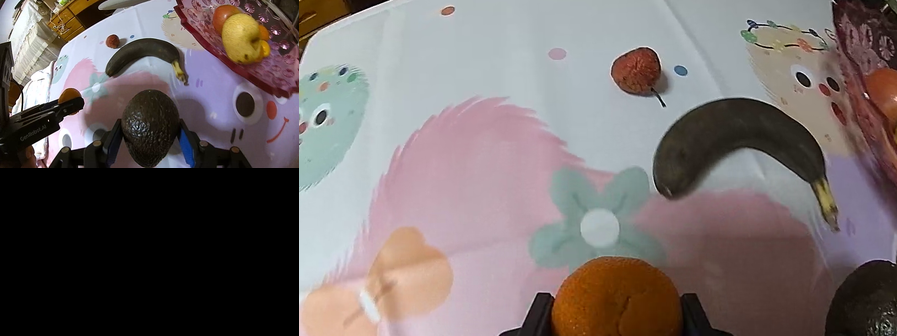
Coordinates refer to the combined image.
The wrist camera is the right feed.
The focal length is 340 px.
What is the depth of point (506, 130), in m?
0.191
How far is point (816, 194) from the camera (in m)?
0.212
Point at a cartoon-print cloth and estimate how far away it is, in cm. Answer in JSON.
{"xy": [481, 153], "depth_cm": 18.4}
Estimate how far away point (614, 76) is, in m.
0.200
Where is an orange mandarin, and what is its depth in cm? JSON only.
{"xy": [616, 318], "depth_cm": 9.5}
